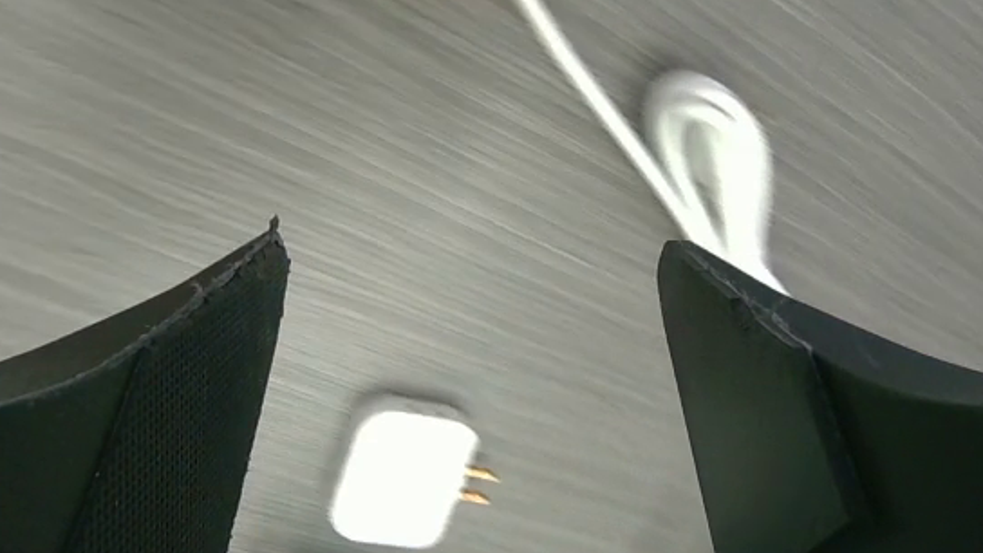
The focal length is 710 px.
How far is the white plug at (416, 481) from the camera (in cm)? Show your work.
Real span ≈ 6.8 cm
Opposite edges: (396, 547), (440, 405)
Span in the image = √((440 - 396)² + (547 - 405)²) = 149 px
Distance from the camera = focal length × real span / span in the image = 710 × 6.8 / 149 = 32.4 cm
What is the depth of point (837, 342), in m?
0.093
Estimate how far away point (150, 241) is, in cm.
28.2
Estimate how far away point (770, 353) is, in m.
0.097
